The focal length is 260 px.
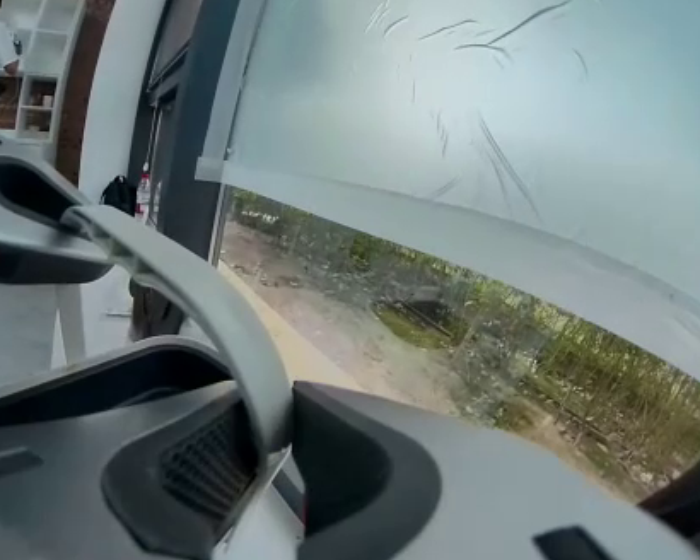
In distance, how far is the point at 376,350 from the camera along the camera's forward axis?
32.1 cm

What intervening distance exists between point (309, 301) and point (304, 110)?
0.286m

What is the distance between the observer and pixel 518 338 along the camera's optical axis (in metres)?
0.227

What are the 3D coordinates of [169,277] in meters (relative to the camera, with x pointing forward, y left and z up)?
(0.083, 0.069, 0.000)

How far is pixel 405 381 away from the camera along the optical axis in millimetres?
300

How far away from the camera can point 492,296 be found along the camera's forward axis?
9.30 inches

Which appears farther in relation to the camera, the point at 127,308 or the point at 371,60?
the point at 127,308

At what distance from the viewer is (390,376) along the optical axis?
311 mm

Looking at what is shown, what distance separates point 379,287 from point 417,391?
0.416 feet

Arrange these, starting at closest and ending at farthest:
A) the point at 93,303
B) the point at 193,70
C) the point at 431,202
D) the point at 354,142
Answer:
the point at 431,202 → the point at 354,142 → the point at 193,70 → the point at 93,303

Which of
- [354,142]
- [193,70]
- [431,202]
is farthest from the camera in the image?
[193,70]

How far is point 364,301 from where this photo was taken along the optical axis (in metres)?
0.326

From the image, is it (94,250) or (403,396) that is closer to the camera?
(94,250)

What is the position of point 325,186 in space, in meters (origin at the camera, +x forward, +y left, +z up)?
(0.321, 0.029, 0.120)

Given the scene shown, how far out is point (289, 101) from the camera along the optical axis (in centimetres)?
34.5

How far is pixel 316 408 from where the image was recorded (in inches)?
3.51

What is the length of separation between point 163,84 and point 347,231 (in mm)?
960

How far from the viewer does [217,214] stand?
51.9cm

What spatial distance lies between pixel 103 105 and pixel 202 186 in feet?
3.392

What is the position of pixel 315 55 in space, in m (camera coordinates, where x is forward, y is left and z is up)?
(0.303, 0.033, 0.331)

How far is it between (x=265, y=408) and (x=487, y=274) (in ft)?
0.688

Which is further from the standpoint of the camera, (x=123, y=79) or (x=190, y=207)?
(x=123, y=79)

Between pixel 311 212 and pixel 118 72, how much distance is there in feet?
4.456
